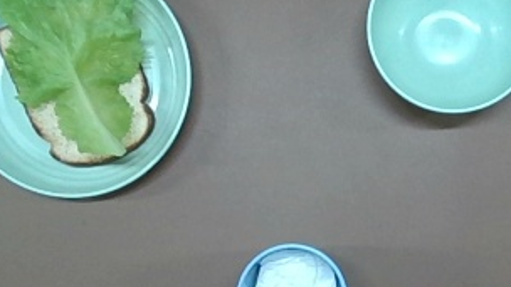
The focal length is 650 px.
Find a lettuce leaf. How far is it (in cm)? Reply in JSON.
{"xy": [78, 51], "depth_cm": 52.6}
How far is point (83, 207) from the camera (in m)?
0.565
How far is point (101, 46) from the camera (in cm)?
52.9
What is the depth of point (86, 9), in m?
0.530
